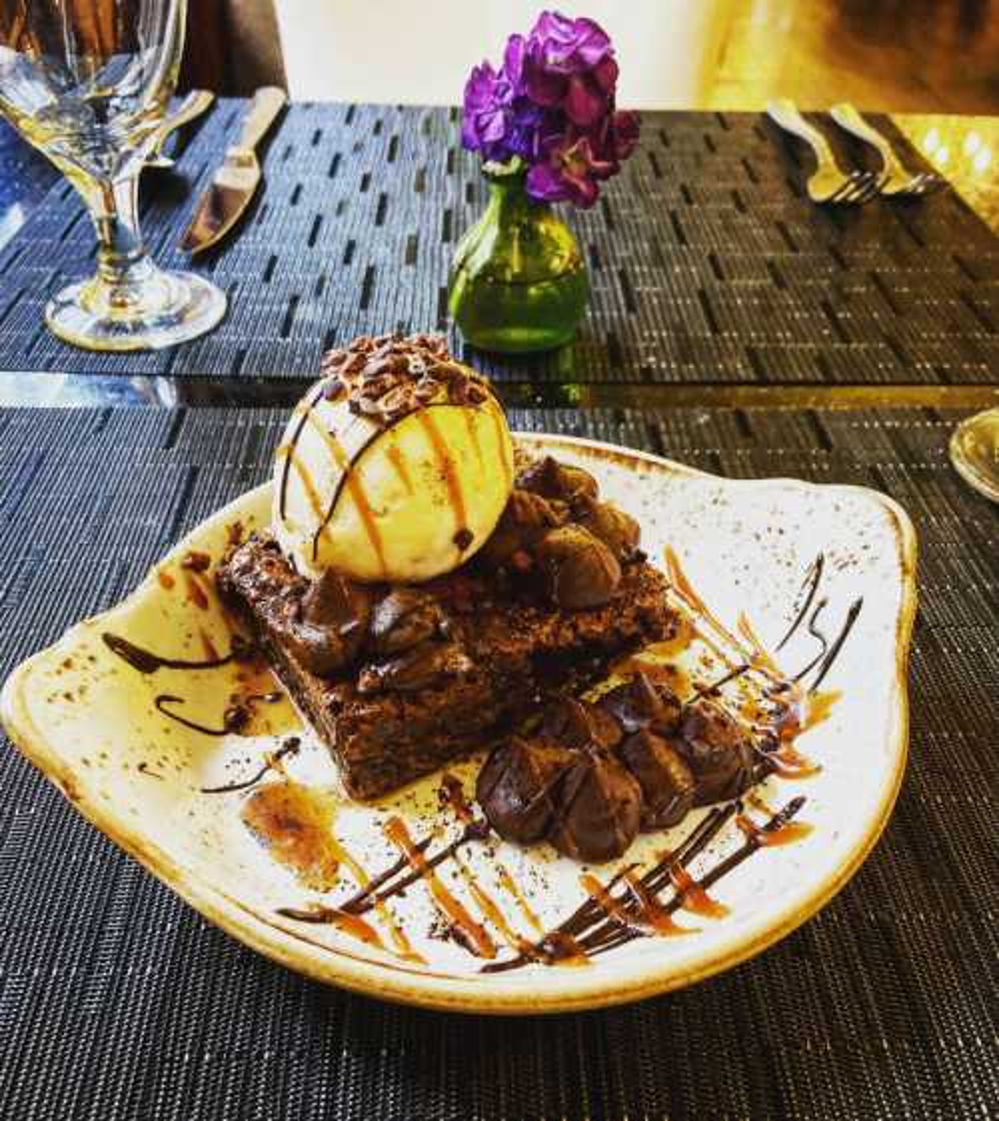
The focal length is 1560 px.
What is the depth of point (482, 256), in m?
0.799
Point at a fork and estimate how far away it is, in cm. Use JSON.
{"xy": [888, 156], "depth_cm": 100.9}
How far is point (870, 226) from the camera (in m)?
0.951
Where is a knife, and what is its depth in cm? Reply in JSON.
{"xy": [234, 176], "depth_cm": 96.3}
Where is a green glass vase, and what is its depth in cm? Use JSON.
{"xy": [518, 274], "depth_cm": 79.8}
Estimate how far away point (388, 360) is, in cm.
61.3
